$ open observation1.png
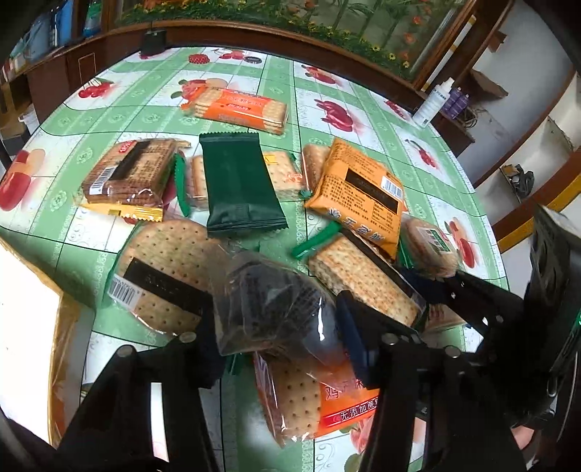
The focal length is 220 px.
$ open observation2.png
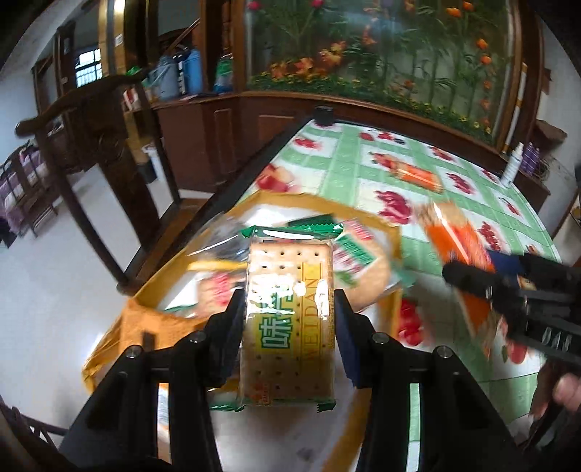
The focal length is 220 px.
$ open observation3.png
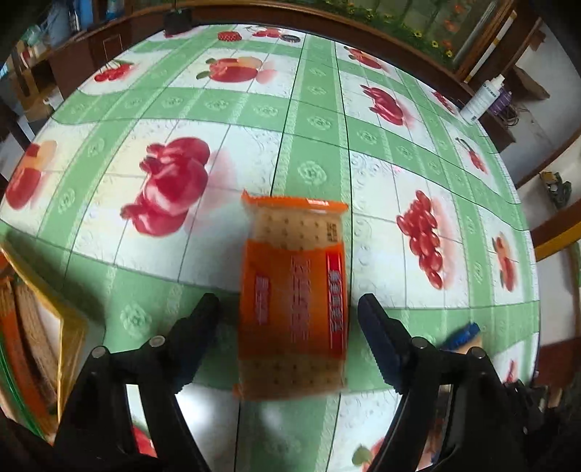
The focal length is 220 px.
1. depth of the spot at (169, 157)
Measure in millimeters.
144
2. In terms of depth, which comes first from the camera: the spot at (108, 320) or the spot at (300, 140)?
spot at (108, 320)
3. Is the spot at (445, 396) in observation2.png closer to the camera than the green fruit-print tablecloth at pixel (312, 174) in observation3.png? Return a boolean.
True
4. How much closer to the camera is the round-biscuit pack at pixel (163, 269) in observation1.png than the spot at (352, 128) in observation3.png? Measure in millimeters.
83
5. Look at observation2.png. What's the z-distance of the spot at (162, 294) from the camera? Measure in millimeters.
174
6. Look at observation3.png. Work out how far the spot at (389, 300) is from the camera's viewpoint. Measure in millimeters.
139
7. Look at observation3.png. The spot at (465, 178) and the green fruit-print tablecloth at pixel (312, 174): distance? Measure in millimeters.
239
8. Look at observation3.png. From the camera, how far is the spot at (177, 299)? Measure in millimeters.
113
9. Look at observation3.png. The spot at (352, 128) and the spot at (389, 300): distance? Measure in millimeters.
164
